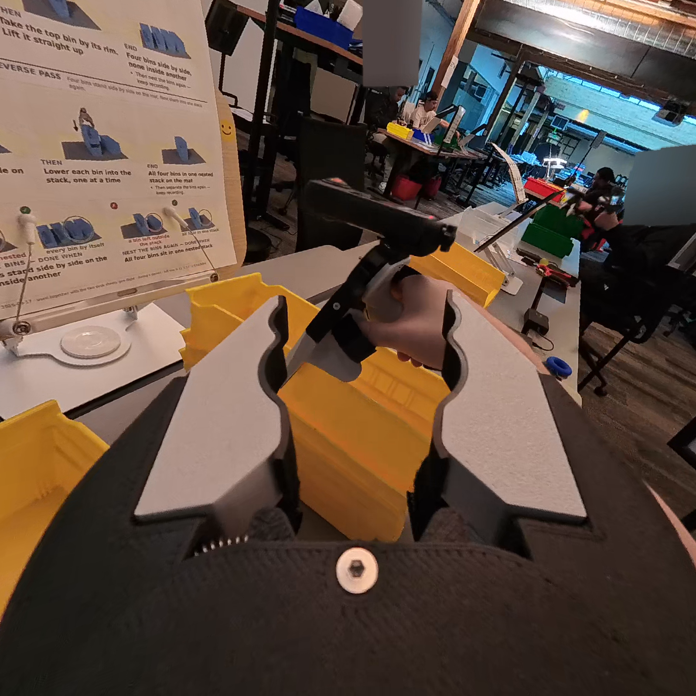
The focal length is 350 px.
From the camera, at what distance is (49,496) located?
13.69 inches

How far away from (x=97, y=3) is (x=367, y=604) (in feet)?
1.53

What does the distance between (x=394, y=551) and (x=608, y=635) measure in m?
0.03

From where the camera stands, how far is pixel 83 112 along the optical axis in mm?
310

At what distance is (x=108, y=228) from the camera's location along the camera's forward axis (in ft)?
1.16

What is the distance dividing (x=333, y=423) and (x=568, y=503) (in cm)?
27.0

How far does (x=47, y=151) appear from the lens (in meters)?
0.30

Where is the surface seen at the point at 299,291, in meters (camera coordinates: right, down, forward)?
(-0.100, -0.127, 0.762)

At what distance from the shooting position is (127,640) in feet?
0.16

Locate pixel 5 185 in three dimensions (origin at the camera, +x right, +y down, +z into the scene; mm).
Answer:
(-267, -129, 286)

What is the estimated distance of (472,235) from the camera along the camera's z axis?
1.67m

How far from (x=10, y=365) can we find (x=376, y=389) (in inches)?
16.59

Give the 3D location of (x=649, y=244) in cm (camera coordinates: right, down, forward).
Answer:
(149.1, -51.3, 161.1)

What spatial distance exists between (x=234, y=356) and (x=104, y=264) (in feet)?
1.12

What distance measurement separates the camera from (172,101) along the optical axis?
36.6 cm

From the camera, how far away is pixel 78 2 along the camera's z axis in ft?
0.94

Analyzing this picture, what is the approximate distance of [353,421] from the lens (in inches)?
12.26

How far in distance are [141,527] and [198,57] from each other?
19.08 inches
